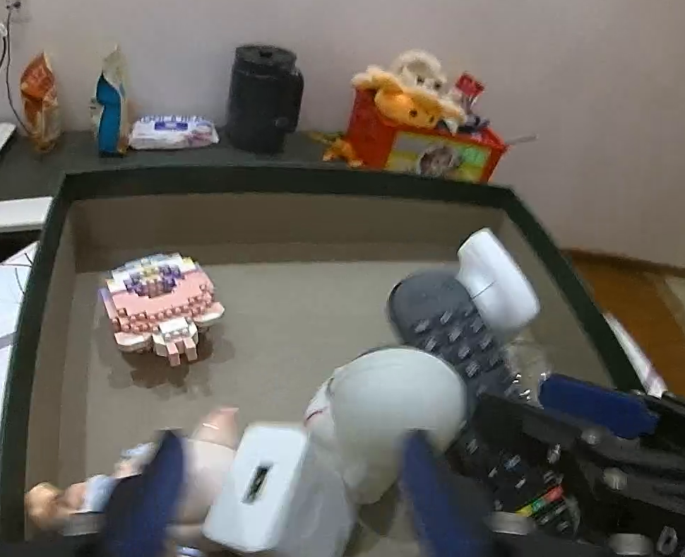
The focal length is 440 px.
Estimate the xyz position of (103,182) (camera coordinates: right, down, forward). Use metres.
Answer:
(-0.122, -0.053, 0.199)

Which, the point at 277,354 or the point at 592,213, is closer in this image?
the point at 277,354

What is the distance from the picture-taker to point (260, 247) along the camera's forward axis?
25.2cm

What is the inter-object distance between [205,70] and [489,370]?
3.152ft

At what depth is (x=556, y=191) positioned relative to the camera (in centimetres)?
147.3

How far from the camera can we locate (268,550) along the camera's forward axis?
3.92 inches

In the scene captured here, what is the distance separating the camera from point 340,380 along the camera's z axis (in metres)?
0.136

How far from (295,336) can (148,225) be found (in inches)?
3.98

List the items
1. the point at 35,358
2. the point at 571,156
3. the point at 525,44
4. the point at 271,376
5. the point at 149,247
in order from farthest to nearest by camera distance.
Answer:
the point at 571,156 → the point at 525,44 → the point at 149,247 → the point at 271,376 → the point at 35,358

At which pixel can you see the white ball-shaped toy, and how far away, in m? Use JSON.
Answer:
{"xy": [397, 406], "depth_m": 0.130}

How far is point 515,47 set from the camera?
40.39 inches

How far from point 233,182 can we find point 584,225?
1821 millimetres

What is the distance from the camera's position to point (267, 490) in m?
0.111

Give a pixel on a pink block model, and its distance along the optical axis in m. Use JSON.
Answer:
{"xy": [160, 310], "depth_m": 0.176}

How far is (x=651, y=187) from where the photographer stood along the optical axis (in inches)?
61.83

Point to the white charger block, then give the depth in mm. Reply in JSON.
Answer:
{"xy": [280, 508], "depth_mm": 106}

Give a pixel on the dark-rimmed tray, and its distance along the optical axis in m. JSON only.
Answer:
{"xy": [33, 314], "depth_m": 0.140}

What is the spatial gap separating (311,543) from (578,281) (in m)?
0.208

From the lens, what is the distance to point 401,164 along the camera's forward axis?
946 mm

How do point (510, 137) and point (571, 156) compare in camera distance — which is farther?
point (571, 156)

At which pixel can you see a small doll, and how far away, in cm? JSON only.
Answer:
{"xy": [75, 494], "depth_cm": 11.4}

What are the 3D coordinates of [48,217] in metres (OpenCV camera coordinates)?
(-0.132, -0.032, 0.165)
